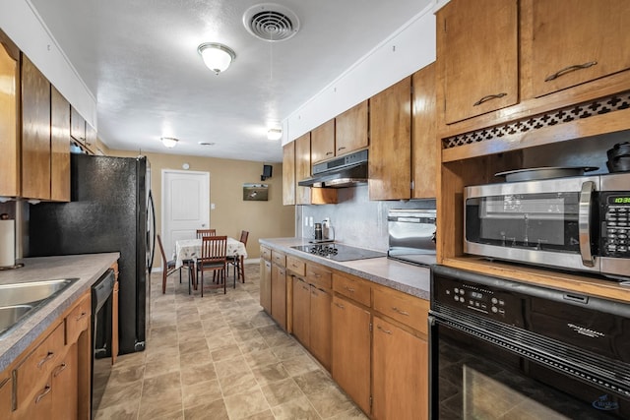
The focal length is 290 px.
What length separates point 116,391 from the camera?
209 cm

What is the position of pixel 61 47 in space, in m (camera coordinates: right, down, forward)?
(-1.92, -1.23, 2.20)

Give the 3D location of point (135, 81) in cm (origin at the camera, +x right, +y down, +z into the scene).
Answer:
(-171, -123, 276)

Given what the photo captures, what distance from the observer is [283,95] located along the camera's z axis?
10.2 ft

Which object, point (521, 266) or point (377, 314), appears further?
point (377, 314)

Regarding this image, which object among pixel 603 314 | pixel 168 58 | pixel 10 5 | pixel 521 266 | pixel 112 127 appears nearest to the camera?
pixel 603 314

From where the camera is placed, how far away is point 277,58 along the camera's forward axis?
235 centimetres

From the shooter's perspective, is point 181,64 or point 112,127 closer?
point 181,64

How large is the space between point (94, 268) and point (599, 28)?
2.75m

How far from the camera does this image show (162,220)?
5.99 m

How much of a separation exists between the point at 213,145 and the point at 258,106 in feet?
7.44

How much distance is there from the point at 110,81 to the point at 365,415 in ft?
11.6

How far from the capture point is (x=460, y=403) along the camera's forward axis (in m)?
1.14

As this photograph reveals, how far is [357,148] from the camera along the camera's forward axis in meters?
2.43

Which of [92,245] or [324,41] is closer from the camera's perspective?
[324,41]

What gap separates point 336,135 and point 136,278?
229 centimetres

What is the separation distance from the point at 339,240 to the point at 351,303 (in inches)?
52.9

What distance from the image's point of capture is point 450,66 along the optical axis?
1.26 meters

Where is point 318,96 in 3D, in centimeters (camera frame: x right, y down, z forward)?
(4, -120, 308)

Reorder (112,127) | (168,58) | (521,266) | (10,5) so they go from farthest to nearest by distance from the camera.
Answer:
(112,127)
(168,58)
(10,5)
(521,266)

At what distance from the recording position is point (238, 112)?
3.61 meters

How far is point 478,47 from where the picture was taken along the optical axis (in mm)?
1146

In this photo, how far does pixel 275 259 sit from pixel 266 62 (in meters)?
1.91
